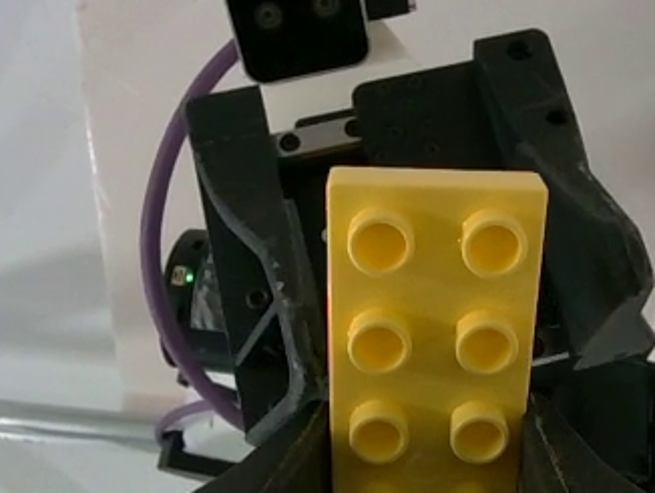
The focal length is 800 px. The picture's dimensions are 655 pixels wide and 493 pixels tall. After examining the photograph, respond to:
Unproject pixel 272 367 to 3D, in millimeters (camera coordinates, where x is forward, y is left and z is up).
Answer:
(214, 14, -32)

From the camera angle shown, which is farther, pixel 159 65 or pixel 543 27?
pixel 159 65

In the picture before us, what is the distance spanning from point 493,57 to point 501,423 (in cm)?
13.7

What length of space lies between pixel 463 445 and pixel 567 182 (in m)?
0.071

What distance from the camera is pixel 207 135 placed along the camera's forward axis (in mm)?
228

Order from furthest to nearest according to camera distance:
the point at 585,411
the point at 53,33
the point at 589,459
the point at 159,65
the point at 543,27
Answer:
the point at 53,33, the point at 159,65, the point at 543,27, the point at 585,411, the point at 589,459

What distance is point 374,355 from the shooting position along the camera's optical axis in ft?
0.412

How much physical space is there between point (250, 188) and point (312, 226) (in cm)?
4.2

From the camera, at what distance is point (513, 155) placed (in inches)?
8.33

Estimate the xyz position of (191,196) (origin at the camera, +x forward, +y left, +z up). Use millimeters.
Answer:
(753, 119, 44)

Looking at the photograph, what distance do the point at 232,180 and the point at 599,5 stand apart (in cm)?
52.5

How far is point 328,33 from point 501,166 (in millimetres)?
73

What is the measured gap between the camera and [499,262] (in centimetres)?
11.8

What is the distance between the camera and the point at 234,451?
1.819 ft

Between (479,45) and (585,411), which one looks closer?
(479,45)

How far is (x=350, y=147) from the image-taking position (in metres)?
0.245

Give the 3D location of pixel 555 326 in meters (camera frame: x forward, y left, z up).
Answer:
(0.186, -0.055, -0.019)

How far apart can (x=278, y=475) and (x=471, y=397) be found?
39 mm

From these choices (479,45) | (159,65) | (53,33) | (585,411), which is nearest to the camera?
(479,45)

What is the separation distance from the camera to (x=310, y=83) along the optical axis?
0.896ft

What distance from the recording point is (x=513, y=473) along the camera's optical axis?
131 millimetres

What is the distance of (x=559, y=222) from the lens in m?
0.165

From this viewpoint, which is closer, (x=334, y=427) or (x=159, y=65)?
(x=334, y=427)
